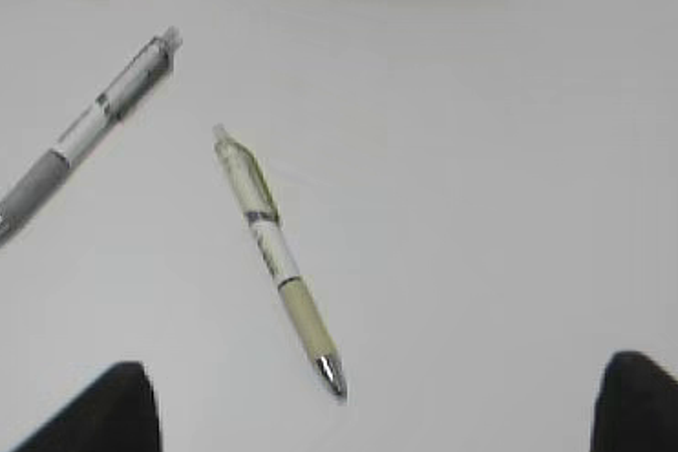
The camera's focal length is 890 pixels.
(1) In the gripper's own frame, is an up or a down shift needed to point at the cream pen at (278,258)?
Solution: down
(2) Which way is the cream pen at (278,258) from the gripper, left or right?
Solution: left
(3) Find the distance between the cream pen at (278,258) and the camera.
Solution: 38cm
